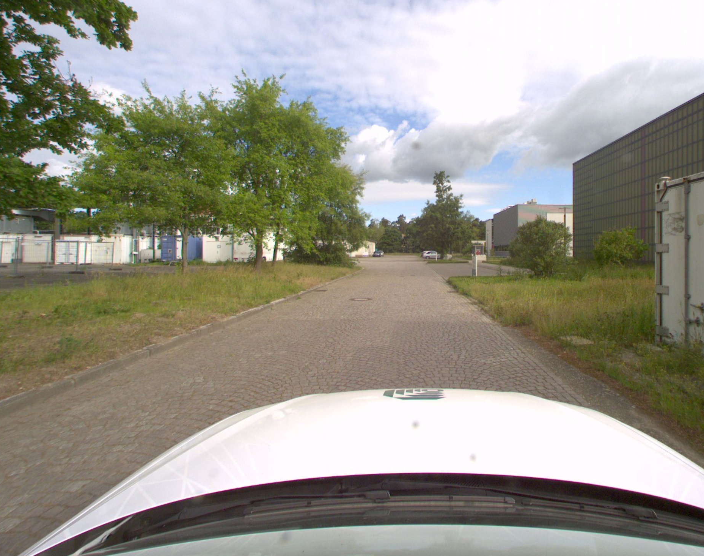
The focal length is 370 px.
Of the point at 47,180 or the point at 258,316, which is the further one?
the point at 258,316

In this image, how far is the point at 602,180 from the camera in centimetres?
2844

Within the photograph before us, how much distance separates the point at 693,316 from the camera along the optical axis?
174 inches

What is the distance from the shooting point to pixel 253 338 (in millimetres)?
7290

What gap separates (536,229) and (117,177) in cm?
1745

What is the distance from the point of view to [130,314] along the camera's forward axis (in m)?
8.09

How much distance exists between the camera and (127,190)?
15546 millimetres

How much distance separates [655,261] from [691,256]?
2.11ft

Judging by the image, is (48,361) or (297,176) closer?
(48,361)

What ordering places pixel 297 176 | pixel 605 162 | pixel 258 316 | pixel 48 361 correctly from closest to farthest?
pixel 48 361 < pixel 258 316 < pixel 297 176 < pixel 605 162

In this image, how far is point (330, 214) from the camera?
26.1m

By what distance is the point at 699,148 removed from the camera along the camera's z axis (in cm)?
1790

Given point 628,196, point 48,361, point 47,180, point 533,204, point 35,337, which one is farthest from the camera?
point 533,204

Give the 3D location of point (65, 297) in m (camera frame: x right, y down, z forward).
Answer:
(-7.41, 0.44, 11.10)

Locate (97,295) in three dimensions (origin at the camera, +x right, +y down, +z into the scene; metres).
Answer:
(-6.55, 0.39, 10.92)

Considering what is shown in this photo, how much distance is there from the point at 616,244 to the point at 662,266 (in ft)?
36.0

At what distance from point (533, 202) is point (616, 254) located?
5418cm

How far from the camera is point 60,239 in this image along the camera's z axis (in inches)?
1681

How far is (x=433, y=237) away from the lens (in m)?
53.6

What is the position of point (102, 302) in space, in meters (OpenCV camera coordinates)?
(-5.65, 0.50, 9.62)

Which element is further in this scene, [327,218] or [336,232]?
[327,218]

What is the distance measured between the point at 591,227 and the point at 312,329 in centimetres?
3280

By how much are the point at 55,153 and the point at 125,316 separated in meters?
3.72
